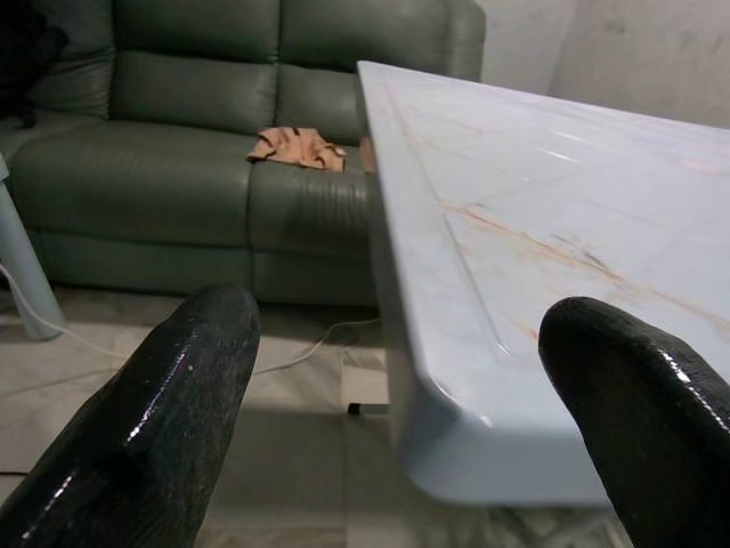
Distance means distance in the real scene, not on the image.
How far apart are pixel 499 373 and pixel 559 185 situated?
274 mm

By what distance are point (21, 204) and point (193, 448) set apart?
126.3 cm

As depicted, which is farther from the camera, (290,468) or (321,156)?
(321,156)

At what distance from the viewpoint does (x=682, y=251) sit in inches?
11.90

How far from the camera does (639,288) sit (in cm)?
24.1

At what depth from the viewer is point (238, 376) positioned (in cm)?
8.6

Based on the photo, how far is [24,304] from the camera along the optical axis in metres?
1.039

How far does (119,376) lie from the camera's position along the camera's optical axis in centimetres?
6.5

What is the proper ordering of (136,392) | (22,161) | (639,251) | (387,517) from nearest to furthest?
(136,392)
(639,251)
(387,517)
(22,161)

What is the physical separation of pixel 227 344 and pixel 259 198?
1053 millimetres

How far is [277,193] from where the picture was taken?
1090mm

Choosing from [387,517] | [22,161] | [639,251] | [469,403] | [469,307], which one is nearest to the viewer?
[469,403]

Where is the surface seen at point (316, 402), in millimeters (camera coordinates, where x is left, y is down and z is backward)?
(124, 300, -1076)

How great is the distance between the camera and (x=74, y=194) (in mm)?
1045

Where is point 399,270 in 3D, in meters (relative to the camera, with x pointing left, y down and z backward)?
(-0.014, -0.002, -0.212)

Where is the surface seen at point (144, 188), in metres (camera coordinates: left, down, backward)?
(0.518, -0.194, -1.056)

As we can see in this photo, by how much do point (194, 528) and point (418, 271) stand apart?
0.157 metres

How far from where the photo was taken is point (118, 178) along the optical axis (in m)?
1.047

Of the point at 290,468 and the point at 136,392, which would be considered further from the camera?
the point at 290,468

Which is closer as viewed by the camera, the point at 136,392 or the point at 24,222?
the point at 136,392

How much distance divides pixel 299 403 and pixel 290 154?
610 millimetres

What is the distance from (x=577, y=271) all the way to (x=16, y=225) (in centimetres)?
111.9

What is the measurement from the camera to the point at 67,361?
105.2 cm
